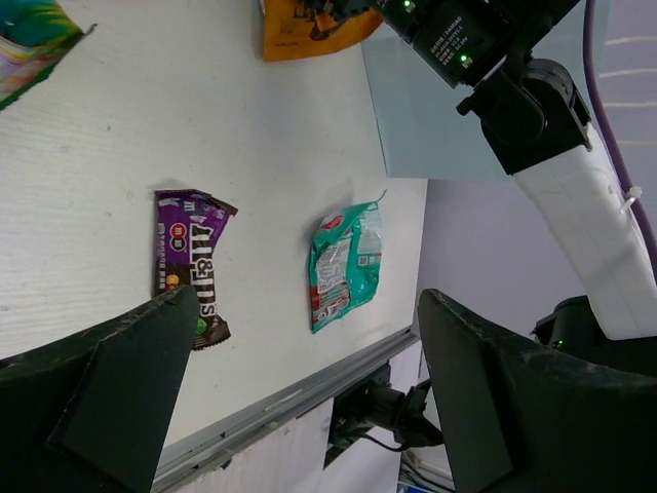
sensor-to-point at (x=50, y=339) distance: 24.5 cm.
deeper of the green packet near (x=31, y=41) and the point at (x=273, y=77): The point at (x=273, y=77).
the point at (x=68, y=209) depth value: 24.4 cm.
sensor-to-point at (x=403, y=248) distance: 74.6 cm.
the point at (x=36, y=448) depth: 6.8 cm.
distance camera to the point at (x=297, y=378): 49.0 cm.
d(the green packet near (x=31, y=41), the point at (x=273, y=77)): 22.6 cm.
